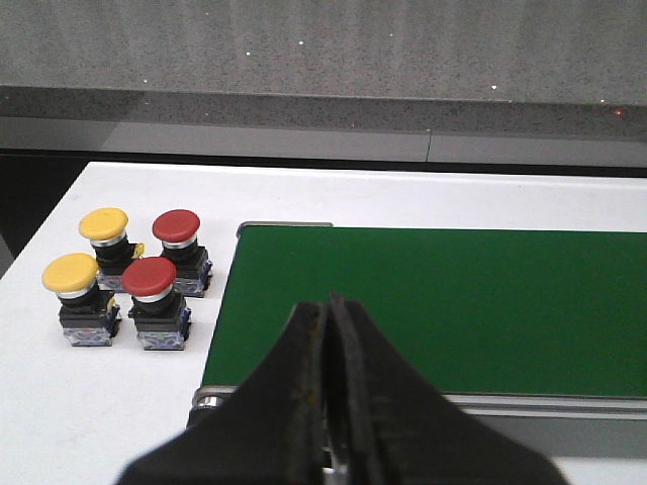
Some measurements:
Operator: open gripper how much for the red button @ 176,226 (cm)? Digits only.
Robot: 3.7
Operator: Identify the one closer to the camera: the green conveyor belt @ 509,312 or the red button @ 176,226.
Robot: green conveyor belt
